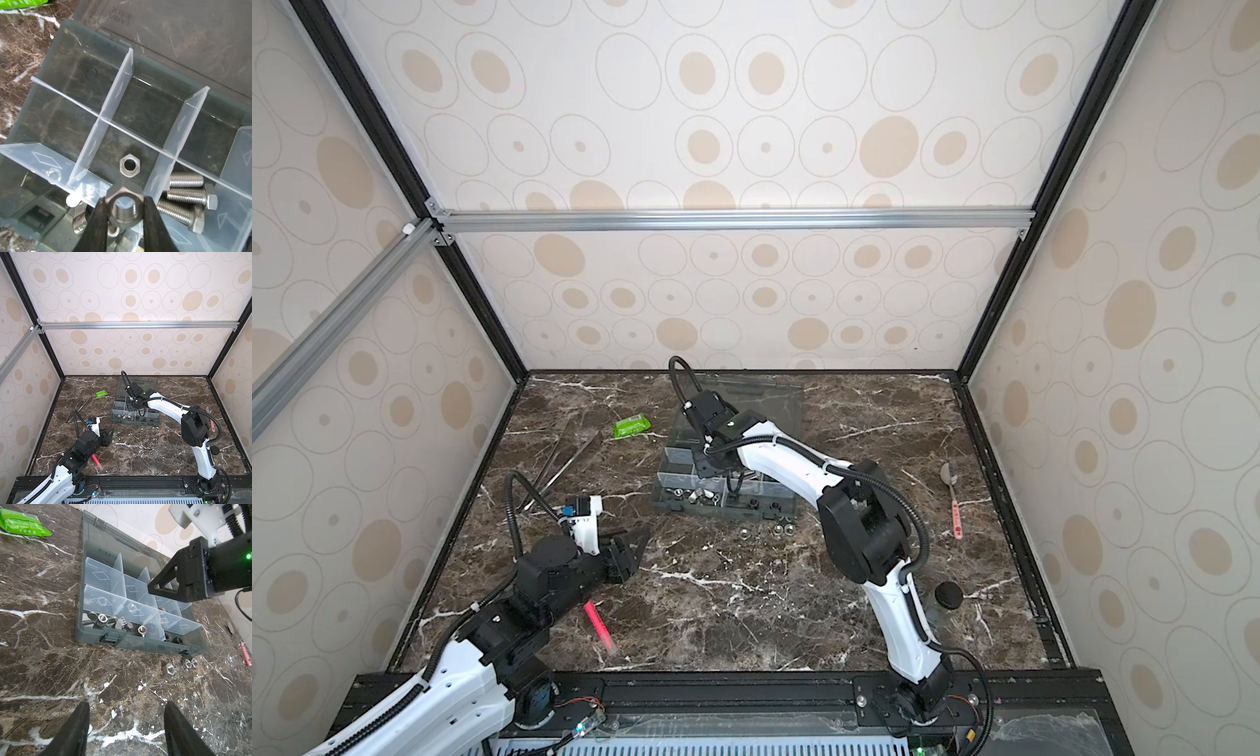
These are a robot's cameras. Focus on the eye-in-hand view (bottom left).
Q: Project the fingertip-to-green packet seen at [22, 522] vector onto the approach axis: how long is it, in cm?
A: 25.6 centimeters
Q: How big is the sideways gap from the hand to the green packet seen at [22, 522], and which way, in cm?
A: 18.8 centimeters to the left
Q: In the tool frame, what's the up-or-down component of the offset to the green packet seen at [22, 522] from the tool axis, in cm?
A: 13.6 centimeters up
